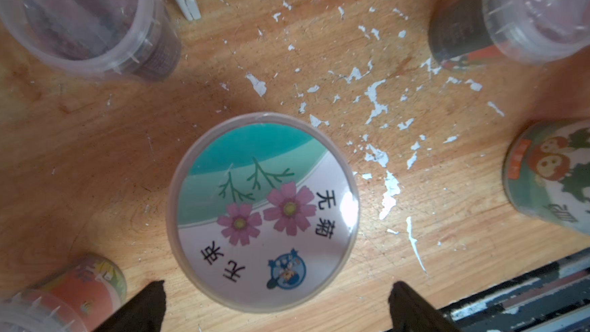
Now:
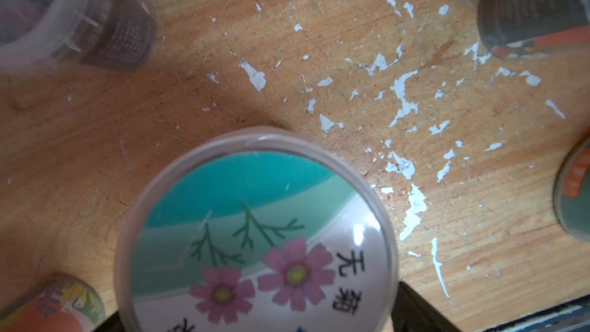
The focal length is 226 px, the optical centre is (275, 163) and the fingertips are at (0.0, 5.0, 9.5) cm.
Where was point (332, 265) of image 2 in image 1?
[313, 201]
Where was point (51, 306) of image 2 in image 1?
[87, 275]
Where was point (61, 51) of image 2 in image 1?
[127, 63]
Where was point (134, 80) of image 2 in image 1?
[161, 89]
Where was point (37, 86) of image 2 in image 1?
[83, 94]
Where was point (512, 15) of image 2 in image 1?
[449, 37]
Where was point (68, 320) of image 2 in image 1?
[100, 288]
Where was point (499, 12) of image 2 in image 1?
[441, 35]
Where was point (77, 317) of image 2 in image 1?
[107, 287]
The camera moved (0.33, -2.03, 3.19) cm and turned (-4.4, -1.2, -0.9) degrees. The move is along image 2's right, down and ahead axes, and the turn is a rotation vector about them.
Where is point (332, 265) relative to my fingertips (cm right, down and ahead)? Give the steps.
Same point in image 1: (313, 201)
Lens distortion: small
With the camera's turn undone = (313, 201) rotated by (4.4, 1.2, 0.9) degrees = (317, 184)
Disparity in y = 184 − 265 = -81 px
Pixels from centre = 184 − 163 = 21 px
Depth = (focal length × move down − pixels from centre × move ahead) ÷ disparity = (226 × (-2.03) − 21 × 3.19) ÷ (-81) = (-458.78 − 66.99) ÷ (-81) = -525.77 ÷ (-81) = 6.5 cm
Right of the camera ≈ 1.6 cm
Down from the camera ≈ 2.7 cm
Offset = (right, down, depth) − fingertips = (1.6, 2.7, 6.5) − (0.0, 5.0, 9.5) = (1.6, -2.3, -3.0) cm
Between the fingers? no
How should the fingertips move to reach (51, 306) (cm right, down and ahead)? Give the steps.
Same point in image 1: (87, 275)
Lens distortion: small
With the camera's turn undone = (87, 275) rotated by (4.4, 1.2, 0.9) degrees = (99, 250)
Disparity in y = 250 − 306 = -56 px
Pixels from centre = 250 − 163 = 87 px
Depth = (focal length × move down − pixels from centre × move ahead) ÷ disparity = (226 × (-2.03) − 87 × 3.19) ÷ (-56) = (-458.78 − 277.53) ÷ (-56) = -736.31 ÷ (-56) = 13.1 cm
Right of the camera ≈ -13.0 cm
Down from the camera ≈ 7.7 cm
Offset = (right, down, depth) − fingertips = (-13.0, 7.7, 13.1) − (0.0, 5.0, 9.5) = (-13.0, 2.7, 3.6) cm
Between the fingers? no
